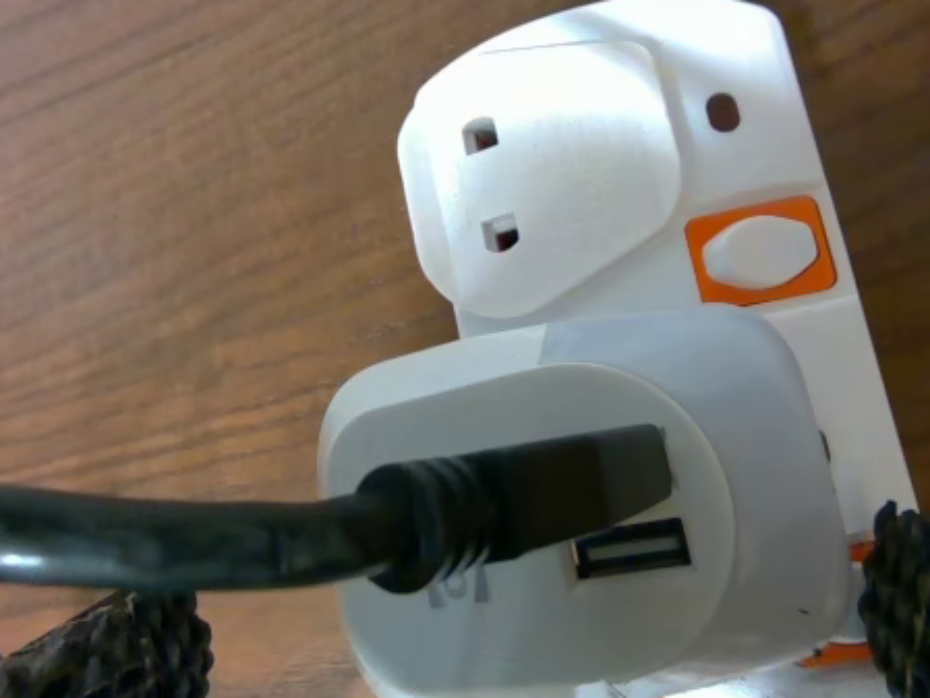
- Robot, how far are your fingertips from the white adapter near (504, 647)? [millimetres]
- 15 millimetres
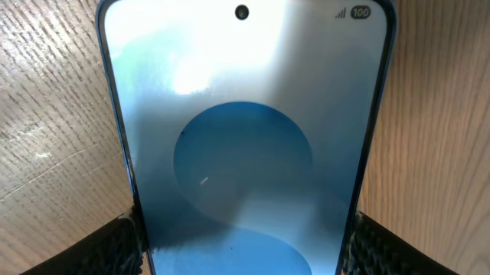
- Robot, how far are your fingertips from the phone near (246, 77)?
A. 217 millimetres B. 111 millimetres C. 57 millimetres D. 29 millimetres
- C
